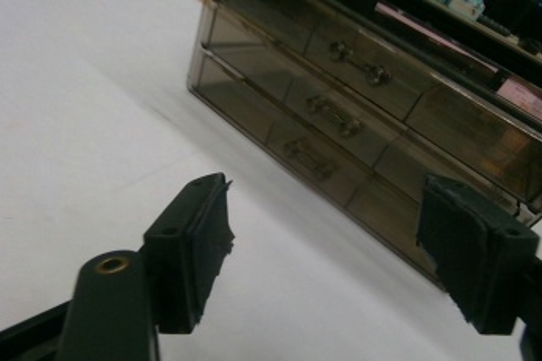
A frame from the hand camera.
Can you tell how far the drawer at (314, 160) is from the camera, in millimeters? The camera is 226 mm from the drawer at (314, 160).
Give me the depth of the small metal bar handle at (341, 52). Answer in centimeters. Roughly 19.1 cm from the viewpoint.
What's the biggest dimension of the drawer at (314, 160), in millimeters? Approximately 69 mm.
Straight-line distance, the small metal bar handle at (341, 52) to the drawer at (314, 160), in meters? Approximately 0.068 m.
